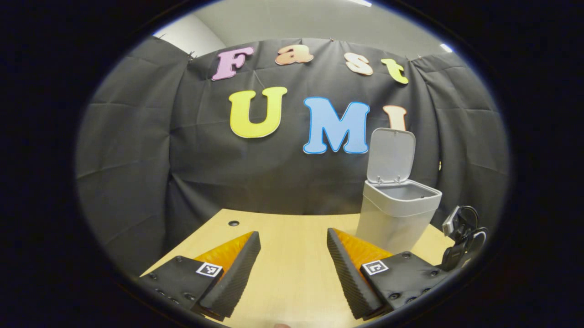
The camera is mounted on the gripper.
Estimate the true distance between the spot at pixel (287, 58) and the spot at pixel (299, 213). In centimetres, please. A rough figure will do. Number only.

117

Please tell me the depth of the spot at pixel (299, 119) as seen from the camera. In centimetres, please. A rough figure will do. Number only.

76

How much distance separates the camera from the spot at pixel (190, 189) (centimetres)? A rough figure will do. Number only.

84

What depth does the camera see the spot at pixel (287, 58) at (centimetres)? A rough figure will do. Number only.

74

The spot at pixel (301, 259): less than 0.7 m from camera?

yep

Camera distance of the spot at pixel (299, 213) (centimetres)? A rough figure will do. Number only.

84

